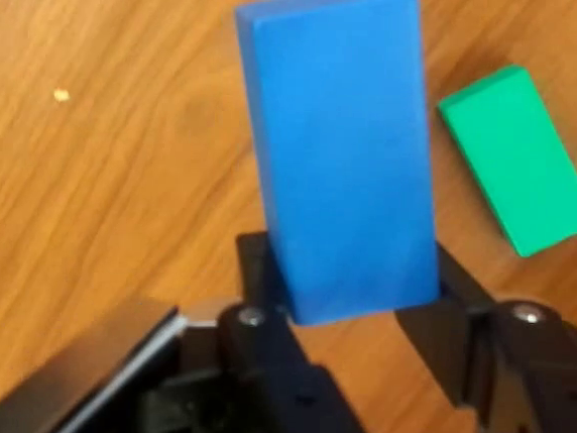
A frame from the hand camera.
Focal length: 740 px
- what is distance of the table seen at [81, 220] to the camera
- 28.2 centimeters
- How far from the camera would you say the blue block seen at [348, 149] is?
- 13.9 centimeters
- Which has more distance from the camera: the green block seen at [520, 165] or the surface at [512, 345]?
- the green block seen at [520, 165]
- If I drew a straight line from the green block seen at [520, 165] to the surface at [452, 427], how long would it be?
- 11.6 centimeters
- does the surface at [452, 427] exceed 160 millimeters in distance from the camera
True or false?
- true
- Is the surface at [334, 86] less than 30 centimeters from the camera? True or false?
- true
